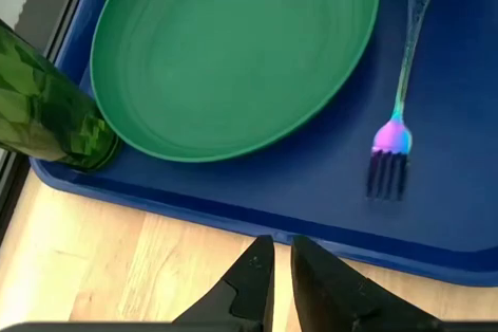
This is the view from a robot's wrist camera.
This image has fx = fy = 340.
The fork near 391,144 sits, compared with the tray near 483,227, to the left in the photo.
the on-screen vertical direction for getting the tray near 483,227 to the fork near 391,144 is up
